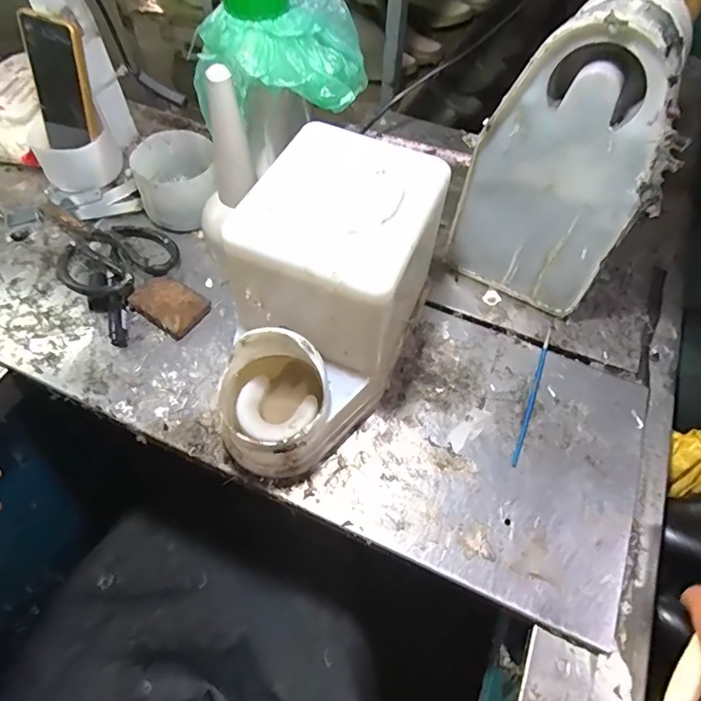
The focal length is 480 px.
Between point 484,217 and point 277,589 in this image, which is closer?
point 484,217

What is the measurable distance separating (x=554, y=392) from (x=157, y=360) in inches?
14.74

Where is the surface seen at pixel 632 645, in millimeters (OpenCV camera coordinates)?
(209, 218, 356)

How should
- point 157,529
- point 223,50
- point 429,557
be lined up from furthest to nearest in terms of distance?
point 157,529 → point 223,50 → point 429,557

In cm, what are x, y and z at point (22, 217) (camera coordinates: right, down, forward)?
(-37.3, -15.1, 54.9)

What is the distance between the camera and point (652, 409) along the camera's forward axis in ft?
1.487

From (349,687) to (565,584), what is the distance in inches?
9.39

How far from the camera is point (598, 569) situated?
0.376 metres

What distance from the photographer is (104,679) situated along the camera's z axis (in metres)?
0.411

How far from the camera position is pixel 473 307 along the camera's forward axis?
507mm

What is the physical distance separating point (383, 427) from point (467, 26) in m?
0.983

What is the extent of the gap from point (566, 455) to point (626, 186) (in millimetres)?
227

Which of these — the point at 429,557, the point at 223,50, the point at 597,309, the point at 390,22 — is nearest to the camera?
the point at 429,557

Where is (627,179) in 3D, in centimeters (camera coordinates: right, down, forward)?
(21.5, -13.3, 37.4)

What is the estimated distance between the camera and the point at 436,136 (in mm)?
664

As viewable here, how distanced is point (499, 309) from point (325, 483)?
25.7 cm

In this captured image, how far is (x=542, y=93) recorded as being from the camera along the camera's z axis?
1.184ft

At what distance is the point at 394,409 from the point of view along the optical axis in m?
0.438

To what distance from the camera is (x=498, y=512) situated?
1.297 feet

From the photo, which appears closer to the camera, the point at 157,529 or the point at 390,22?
the point at 157,529

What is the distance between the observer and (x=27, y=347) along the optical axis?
0.463 m

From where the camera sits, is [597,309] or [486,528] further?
[597,309]

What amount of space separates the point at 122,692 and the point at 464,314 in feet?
1.500
